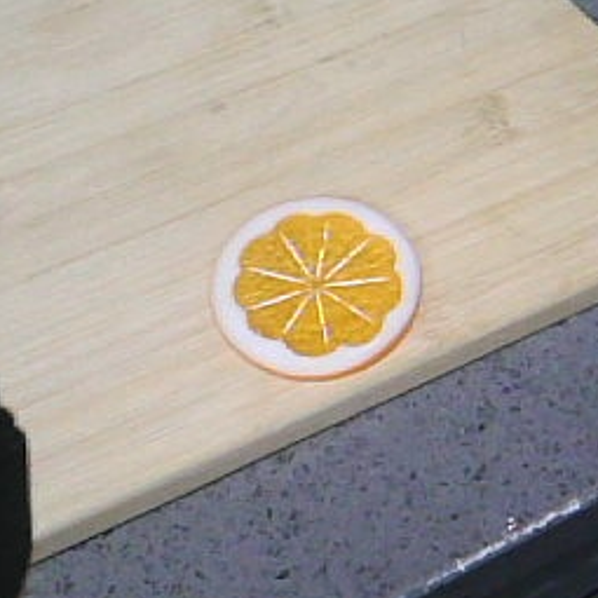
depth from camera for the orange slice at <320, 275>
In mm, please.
323
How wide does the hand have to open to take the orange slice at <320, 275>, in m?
0.058
